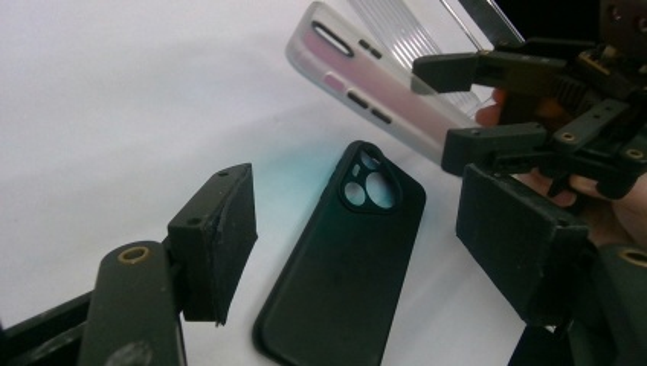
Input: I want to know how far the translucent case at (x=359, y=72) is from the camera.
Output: Roughly 17.4 cm.
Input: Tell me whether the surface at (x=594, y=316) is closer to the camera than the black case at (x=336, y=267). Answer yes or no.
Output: yes
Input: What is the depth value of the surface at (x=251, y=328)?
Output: Close to 17.7 cm.
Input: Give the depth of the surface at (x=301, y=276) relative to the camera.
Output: The surface at (x=301, y=276) sits about 19.0 cm away.
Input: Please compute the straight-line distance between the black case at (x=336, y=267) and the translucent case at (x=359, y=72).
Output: ~11.4 cm
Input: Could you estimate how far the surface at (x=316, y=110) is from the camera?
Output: Maybe 26.3 cm.
